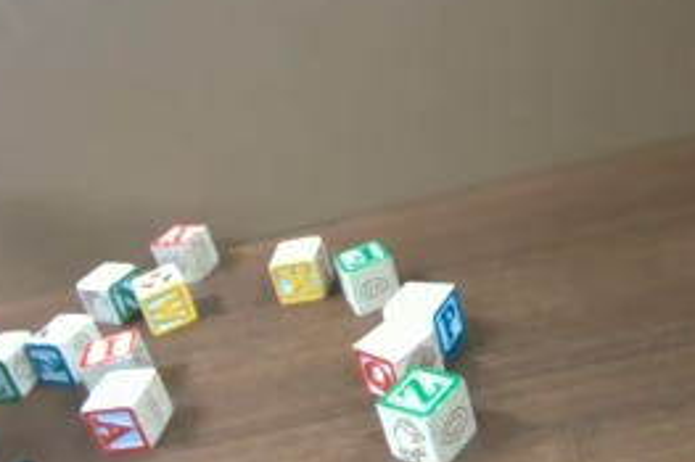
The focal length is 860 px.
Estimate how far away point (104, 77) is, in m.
0.59
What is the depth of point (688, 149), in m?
0.63
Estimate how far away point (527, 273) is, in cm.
51.9
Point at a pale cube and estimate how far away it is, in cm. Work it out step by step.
Location: (429, 426)
Endpoints: (393, 454), (464, 383)
Size in pixels = √((464 - 393)² + (454 - 383)²) = 100 px
Physical size ≈ 4.7 cm
Depth = focal length · physical size / size in pixels = 860 · 4.7 / 100 = 40.4 cm
